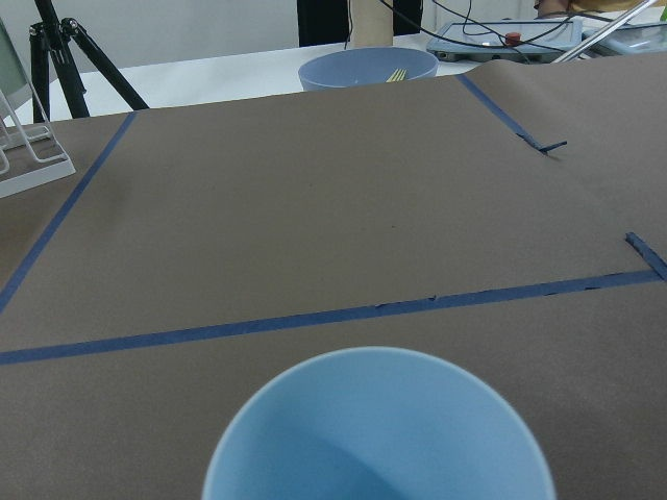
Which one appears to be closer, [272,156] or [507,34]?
[272,156]

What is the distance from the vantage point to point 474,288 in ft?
0.925

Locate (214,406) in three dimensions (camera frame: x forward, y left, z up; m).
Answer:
(0.231, 0.057, -0.074)

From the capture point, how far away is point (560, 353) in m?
0.238

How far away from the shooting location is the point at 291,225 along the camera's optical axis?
0.352 m

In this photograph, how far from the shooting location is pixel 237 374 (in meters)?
0.246

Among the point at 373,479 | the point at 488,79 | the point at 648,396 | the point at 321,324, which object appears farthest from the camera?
the point at 488,79

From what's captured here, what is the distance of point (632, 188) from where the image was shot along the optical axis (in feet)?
1.161

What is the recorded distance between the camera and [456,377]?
15.5 centimetres

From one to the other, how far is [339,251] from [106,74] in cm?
63.4

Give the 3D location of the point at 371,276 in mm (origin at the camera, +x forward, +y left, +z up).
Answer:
(299, -23, -15)

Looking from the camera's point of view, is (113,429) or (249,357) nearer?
(113,429)

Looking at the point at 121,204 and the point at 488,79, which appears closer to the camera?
the point at 121,204

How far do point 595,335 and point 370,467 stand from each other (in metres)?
0.140

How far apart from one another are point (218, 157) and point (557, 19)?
37.17 inches

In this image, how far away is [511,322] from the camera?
25.7cm

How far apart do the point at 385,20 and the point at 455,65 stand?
0.768 ft

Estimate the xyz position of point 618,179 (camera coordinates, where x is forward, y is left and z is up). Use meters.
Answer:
(0.365, -0.214, 0.055)

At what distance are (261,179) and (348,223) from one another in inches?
4.25

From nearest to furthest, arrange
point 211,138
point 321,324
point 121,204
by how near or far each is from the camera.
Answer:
point 321,324 < point 121,204 < point 211,138

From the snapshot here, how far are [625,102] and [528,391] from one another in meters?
0.391

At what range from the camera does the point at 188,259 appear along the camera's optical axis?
330 millimetres

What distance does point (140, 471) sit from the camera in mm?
208
